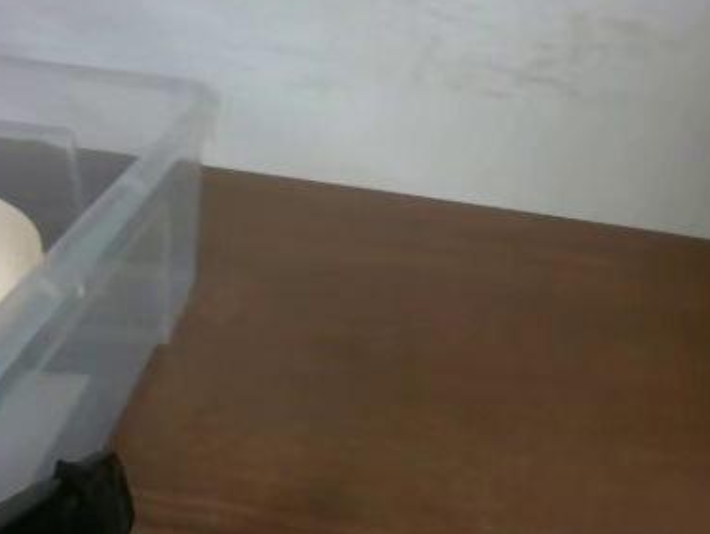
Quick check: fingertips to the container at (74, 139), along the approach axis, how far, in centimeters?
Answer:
30.7
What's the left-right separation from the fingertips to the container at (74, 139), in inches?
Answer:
left by 8.8
